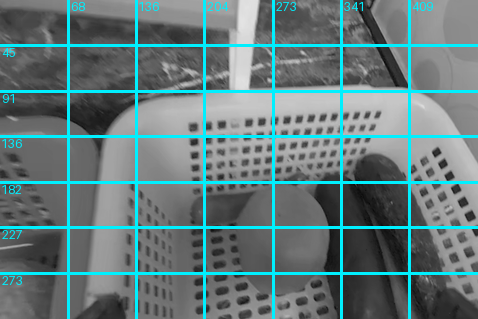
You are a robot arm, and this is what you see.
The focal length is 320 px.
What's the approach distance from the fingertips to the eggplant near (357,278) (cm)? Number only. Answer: 10.3
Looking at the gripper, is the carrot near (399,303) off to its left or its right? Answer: right
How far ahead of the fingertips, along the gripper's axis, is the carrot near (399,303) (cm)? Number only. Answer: 9.9
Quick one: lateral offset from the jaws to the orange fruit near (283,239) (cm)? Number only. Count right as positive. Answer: +0.4
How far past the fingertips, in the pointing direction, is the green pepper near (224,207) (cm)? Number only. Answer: 15.2
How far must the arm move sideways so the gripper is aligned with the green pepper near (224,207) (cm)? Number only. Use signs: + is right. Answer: -4.5
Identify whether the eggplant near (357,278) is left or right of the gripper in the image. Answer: right
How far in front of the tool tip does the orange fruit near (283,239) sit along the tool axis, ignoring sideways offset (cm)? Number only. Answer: 10.0
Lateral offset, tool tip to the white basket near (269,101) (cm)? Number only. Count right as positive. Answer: -0.5
